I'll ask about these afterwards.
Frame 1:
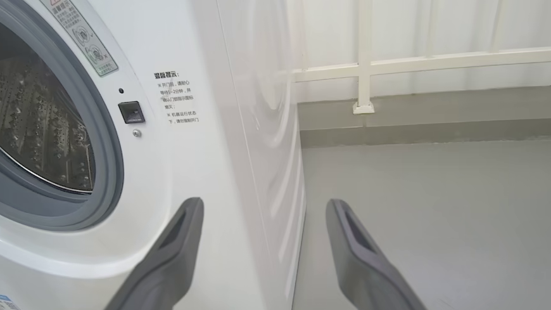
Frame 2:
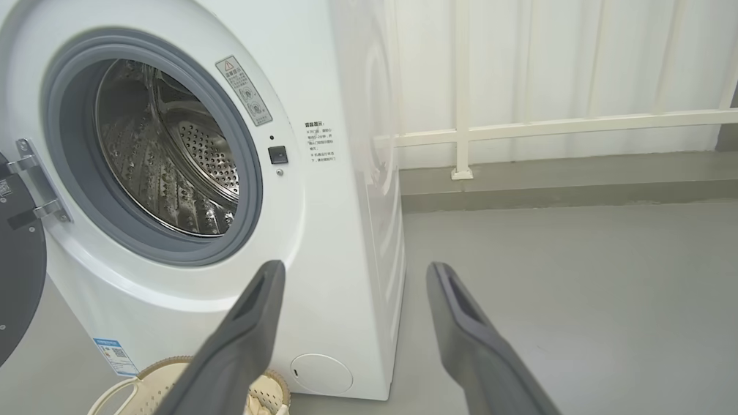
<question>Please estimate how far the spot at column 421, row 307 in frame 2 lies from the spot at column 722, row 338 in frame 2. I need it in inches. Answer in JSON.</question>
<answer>{"value_in": 22.6}</answer>
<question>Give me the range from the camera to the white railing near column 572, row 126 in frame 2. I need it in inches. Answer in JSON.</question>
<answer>{"value_in": 49.9}</answer>
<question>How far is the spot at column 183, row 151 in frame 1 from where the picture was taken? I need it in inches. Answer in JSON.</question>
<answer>{"value_in": 11.5}</answer>
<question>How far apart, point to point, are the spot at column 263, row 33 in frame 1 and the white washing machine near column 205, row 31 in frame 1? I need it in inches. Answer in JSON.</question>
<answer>{"value_in": 7.5}</answer>
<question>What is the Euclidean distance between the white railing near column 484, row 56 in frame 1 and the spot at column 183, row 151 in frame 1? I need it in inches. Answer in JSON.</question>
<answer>{"value_in": 45.0}</answer>
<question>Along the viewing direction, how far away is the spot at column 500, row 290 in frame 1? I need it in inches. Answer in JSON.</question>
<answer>{"value_in": 23.2}</answer>
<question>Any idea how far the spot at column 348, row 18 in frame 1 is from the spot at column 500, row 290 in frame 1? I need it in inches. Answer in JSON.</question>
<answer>{"value_in": 35.6}</answer>
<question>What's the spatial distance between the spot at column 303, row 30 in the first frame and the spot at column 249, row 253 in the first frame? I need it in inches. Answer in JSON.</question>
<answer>{"value_in": 38.6}</answer>
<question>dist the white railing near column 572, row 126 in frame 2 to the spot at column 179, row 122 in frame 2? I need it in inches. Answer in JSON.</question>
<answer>{"value_in": 47.3}</answer>
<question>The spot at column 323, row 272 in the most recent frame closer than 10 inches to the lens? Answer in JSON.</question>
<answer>{"value": false}</answer>
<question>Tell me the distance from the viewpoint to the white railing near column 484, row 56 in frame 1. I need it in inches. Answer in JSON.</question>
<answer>{"value_in": 42.4}</answer>
